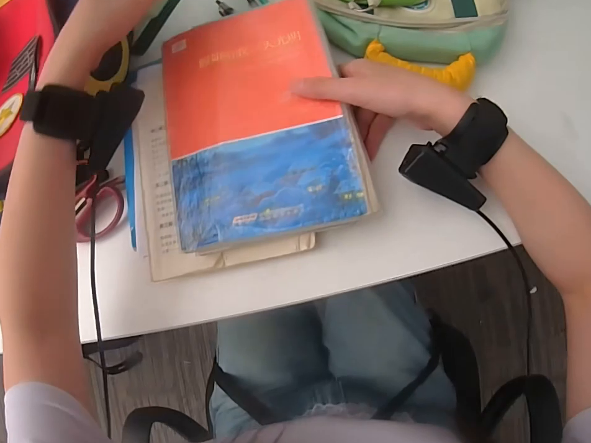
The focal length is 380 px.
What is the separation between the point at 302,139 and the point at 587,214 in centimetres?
24.1

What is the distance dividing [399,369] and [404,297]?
0.105 meters

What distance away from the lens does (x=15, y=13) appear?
38.4 cm

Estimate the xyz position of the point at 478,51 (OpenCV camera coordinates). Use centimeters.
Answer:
(17.3, -15.9, 30.3)

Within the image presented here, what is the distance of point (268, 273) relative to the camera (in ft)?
1.024

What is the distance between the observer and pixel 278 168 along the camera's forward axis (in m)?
0.289

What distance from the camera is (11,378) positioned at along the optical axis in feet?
0.651

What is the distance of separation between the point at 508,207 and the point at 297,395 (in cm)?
33.0

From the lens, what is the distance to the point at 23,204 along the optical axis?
21.0 cm

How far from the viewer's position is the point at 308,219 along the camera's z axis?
279 mm

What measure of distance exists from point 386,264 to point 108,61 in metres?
0.329

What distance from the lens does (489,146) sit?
0.809 feet

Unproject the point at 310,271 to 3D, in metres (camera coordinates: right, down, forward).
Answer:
(0.012, 0.040, 0.310)

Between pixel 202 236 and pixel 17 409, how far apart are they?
7.42 inches

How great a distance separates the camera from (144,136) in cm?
34.9

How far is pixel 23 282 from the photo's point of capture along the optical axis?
211 millimetres

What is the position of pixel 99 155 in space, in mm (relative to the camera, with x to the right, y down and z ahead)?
(-143, -50, 253)
